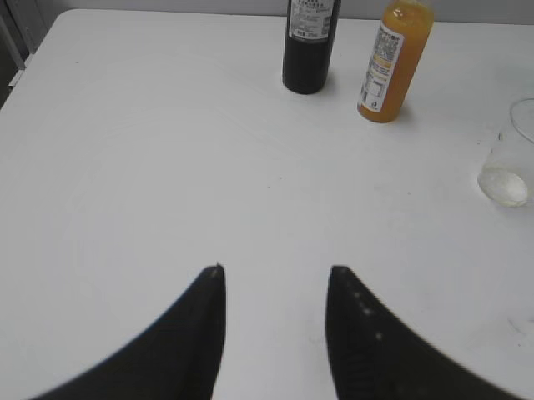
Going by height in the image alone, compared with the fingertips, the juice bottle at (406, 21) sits higher.
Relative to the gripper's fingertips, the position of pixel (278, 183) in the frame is higher.
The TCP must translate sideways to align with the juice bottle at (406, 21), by 13.5 centimetres to the right.
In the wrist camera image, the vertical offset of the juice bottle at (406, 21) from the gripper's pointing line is 8.5 centimetres up.
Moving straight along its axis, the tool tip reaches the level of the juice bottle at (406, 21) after 35.2 centimetres.
